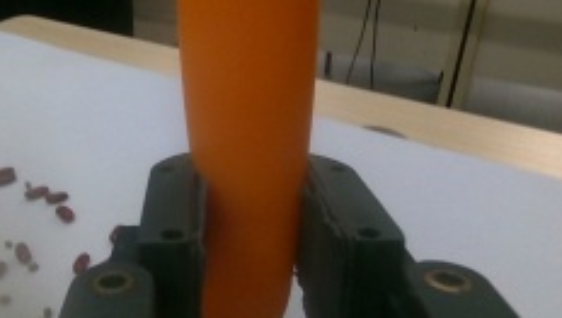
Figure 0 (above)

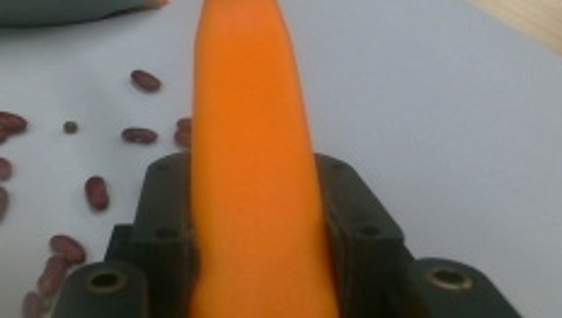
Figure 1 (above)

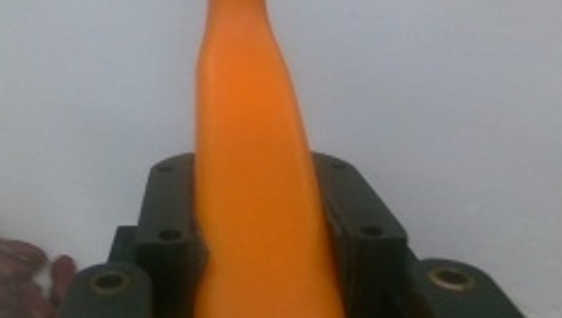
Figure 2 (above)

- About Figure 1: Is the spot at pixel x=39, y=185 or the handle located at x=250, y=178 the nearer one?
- The handle located at x=250, y=178.
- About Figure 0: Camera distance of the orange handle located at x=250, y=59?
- ~81 millimetres.
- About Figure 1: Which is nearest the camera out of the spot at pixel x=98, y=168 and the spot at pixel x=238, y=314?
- The spot at pixel x=238, y=314.
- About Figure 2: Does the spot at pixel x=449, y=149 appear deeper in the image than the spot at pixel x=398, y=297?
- Yes.
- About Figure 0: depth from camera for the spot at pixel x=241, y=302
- ~95 millimetres.
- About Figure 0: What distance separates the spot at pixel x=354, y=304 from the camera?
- ~76 millimetres.
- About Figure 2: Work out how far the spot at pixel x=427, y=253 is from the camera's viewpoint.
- ~176 millimetres.
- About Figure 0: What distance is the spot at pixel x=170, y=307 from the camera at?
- ~72 millimetres.
